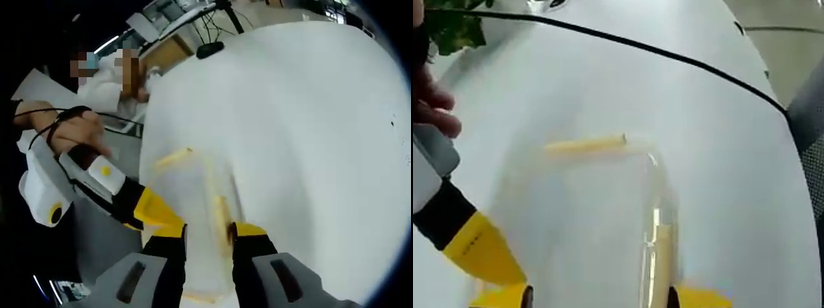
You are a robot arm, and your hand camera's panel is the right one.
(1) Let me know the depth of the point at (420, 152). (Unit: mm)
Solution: 80
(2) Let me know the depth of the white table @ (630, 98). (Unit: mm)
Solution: 283
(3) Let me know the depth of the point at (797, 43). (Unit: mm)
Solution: 1347
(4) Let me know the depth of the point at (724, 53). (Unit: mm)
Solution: 285
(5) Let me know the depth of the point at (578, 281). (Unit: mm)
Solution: 182
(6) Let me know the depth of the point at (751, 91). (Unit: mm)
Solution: 239
